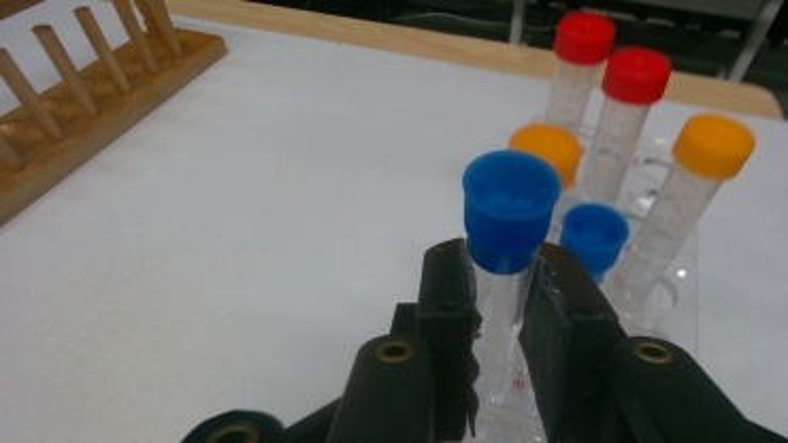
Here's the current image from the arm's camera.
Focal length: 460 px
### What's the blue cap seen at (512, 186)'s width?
0.5 inches.

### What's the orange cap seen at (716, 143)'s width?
0.8 inches.

